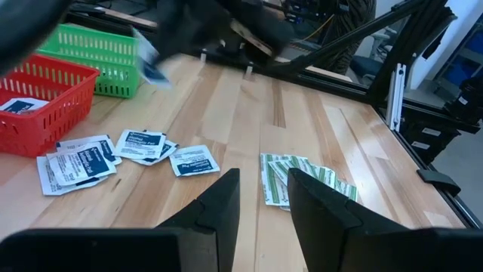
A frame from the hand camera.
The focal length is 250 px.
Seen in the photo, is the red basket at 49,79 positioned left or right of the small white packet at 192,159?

Left.

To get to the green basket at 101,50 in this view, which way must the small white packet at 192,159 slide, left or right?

Left.

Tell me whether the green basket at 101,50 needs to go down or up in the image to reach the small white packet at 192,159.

Down.

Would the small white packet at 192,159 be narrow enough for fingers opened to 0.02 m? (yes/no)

No.

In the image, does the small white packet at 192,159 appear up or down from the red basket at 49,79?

Down.

